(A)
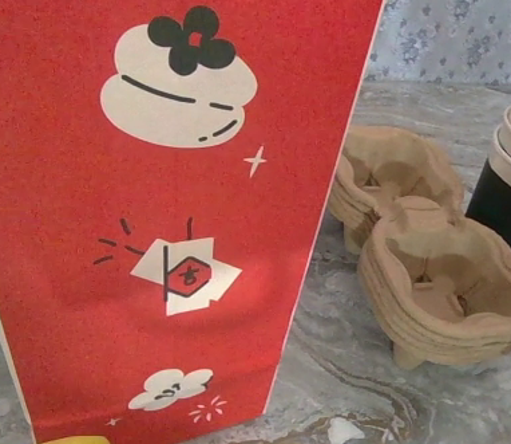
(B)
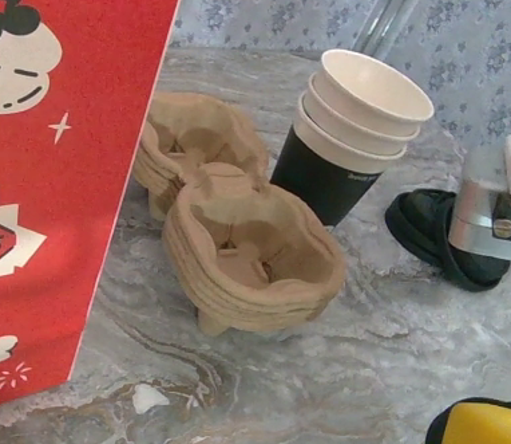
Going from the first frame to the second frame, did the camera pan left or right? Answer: Right
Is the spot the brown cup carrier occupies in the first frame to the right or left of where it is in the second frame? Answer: Right
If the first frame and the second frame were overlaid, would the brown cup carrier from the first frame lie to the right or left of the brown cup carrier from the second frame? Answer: Right
